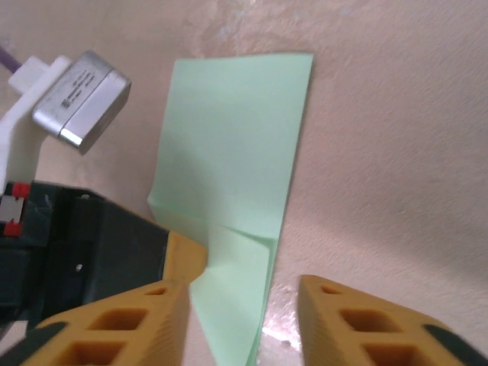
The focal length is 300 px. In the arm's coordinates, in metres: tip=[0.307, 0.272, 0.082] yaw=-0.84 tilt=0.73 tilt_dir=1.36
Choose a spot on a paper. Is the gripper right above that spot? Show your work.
Paper: at (232, 114)
Where the gripper would land: (307, 259)
Error right in the image: about -0.043 m
Error up in the image: about 0.082 m
Image right, in the arm's axes = (cos(yaw), sin(yaw)) = (cos(-0.84), sin(-0.84)) = (0.667, -0.745)
Image up, in the arm's axes = (-sin(yaw), cos(yaw)) = (0.745, 0.667)
Move = error right * image right + error up * image up = -0.043 * (0.667, -0.745) + 0.082 * (0.745, 0.667) = (0.032, 0.087) m
New position = tip + move = (0.307, 0.272) + (0.032, 0.087) = (0.339, 0.359) m
Distance to move = sqrt(0.032^2 + 0.087^2) = 0.093 m
Lined up (within 0.02 m)? 0.093 >= 0.02, so no
